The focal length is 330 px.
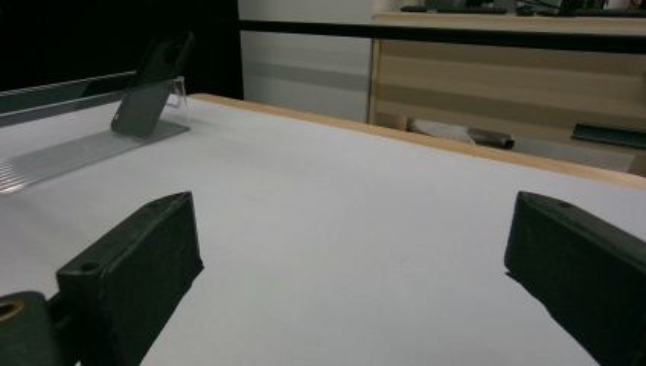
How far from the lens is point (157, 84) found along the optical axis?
41.3 centimetres

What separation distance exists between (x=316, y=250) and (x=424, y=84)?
4.407 feet

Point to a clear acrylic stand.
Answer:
[84,150]

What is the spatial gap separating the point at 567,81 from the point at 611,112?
0.578 ft

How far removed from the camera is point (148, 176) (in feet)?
1.162

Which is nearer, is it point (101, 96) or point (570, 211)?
point (570, 211)

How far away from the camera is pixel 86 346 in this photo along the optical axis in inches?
2.42

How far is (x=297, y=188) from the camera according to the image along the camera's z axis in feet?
1.094

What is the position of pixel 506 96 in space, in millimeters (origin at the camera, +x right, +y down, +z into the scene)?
(718, -335, 1285)

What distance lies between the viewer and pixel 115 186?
1.097 ft

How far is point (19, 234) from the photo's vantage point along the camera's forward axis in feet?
0.872

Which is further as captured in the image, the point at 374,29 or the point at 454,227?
the point at 374,29

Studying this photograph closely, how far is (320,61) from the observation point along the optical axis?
1593 millimetres

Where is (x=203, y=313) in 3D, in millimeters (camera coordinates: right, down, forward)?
(-72, 79, 199)

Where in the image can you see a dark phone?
(148, 84)

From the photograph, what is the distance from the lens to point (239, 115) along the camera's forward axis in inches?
21.59

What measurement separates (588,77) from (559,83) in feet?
0.264

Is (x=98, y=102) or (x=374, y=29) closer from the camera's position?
(x=98, y=102)

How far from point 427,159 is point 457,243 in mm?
158
